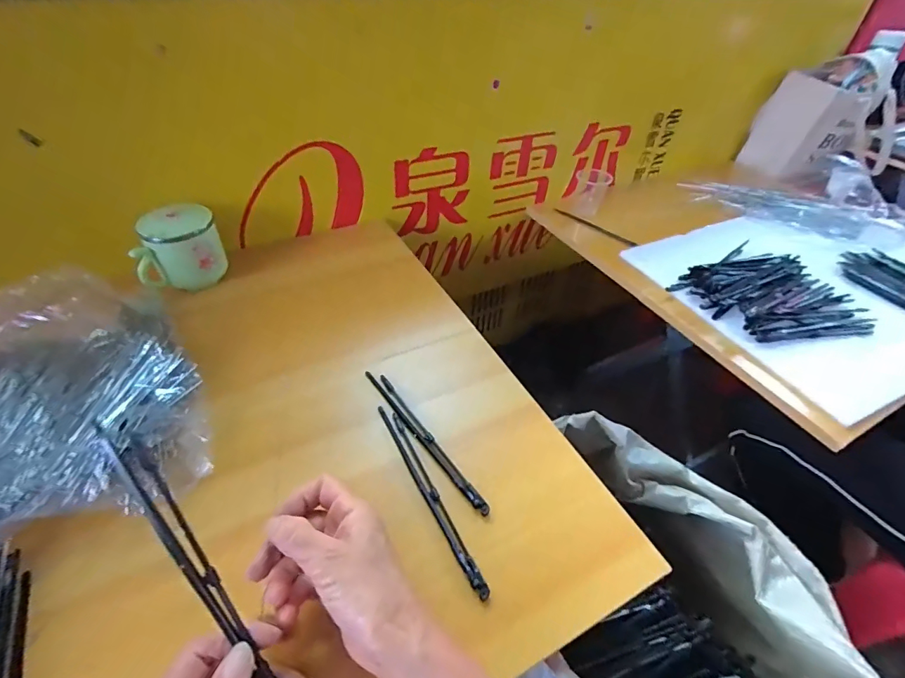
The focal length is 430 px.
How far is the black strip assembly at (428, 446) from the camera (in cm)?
40.5
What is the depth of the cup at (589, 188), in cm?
85.5
